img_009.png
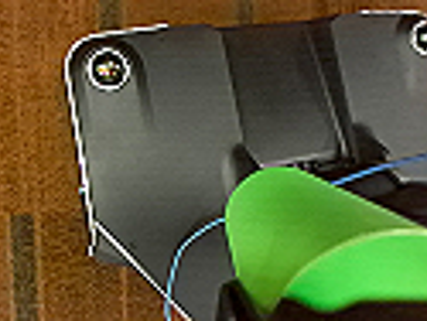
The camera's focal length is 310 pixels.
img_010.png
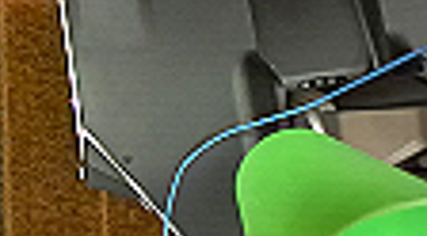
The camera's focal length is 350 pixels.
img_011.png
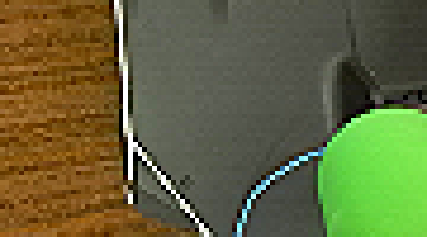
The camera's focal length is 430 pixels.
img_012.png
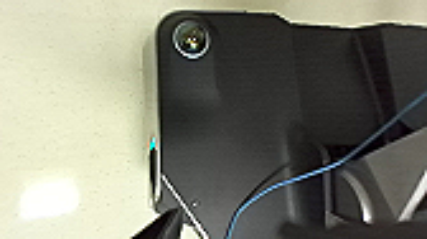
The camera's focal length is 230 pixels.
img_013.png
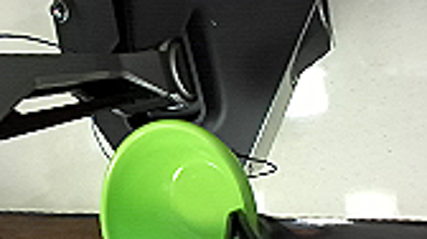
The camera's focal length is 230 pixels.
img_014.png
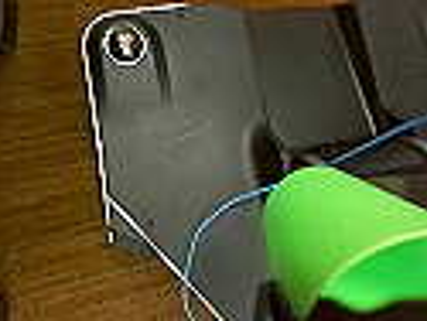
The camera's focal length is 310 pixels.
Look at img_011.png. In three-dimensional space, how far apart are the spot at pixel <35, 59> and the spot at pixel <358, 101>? That's roughly 50.6 cm.
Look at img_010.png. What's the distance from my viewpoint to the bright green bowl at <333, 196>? Around 13.0 cm.
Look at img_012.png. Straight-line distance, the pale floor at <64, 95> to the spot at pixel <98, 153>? Best guess: 16.6 cm.
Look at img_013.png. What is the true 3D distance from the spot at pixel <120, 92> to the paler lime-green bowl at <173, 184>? Just about 22.7 cm.
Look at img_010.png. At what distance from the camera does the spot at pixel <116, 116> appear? 40.2 cm from the camera.
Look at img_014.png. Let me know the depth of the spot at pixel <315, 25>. Estimated at 51.4 cm.
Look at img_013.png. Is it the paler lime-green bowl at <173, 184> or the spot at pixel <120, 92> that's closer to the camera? The paler lime-green bowl at <173, 184>, I think.
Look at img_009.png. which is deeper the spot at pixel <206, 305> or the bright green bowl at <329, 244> The spot at pixel <206, 305> is deeper.
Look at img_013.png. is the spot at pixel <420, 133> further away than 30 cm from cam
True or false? True.
